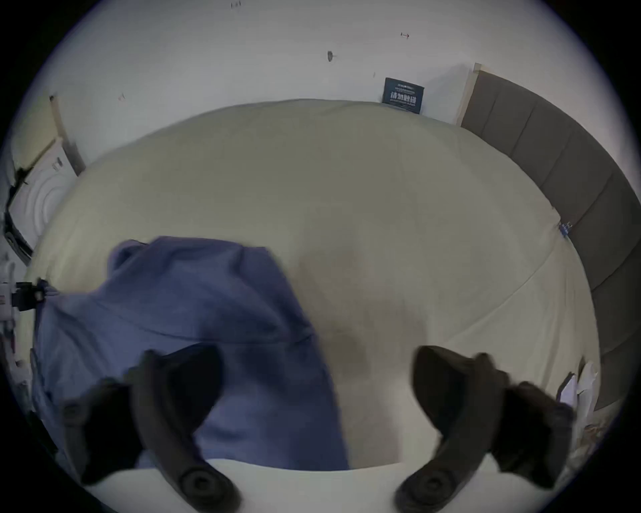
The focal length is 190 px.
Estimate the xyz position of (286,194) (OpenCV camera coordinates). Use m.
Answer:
(-0.030, -0.055, 0.161)

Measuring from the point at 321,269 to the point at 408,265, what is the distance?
0.068 meters

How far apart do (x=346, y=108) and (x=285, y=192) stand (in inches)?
14.24

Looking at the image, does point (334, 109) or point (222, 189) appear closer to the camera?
point (222, 189)

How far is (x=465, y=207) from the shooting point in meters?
0.190

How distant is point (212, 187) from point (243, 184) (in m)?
0.033

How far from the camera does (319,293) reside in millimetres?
117

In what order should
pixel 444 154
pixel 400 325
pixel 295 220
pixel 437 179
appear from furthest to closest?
pixel 444 154
pixel 437 179
pixel 295 220
pixel 400 325

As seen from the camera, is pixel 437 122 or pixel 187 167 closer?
pixel 187 167

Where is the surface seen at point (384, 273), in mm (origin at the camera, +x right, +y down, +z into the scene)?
(46, 12, 130)

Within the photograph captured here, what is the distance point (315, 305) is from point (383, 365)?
56 mm

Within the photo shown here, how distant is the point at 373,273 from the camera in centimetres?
12.9

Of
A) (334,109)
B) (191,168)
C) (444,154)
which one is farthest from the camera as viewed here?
(334,109)

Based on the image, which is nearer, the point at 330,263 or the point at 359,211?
the point at 330,263

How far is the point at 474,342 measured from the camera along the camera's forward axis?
4.21 inches

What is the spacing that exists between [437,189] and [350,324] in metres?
0.202

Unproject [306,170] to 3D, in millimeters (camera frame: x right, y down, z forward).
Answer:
(-14, -90, 184)

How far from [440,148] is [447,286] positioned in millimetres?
324

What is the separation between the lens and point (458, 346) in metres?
0.106

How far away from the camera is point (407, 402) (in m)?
0.086

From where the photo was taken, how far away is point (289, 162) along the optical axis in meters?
0.190

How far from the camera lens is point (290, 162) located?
0.190 meters

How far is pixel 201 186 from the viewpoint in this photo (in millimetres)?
158
